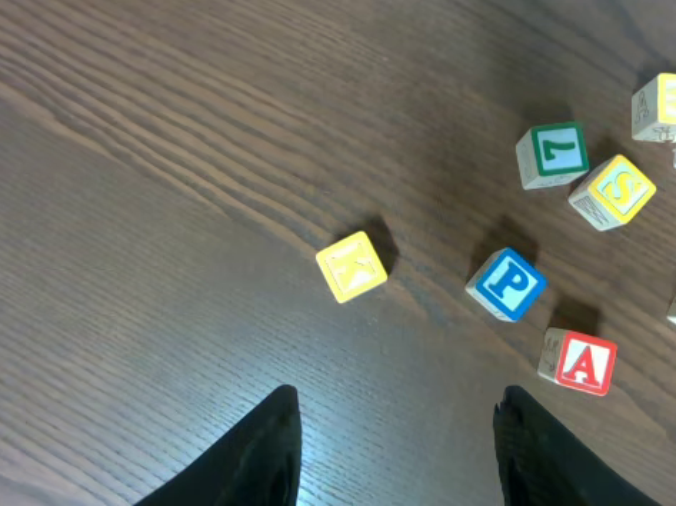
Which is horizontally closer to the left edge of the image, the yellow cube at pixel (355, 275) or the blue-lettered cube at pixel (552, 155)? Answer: the yellow cube
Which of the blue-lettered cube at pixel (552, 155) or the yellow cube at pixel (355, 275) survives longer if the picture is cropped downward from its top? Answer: the yellow cube
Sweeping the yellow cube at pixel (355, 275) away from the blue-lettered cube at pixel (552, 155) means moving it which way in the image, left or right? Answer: left
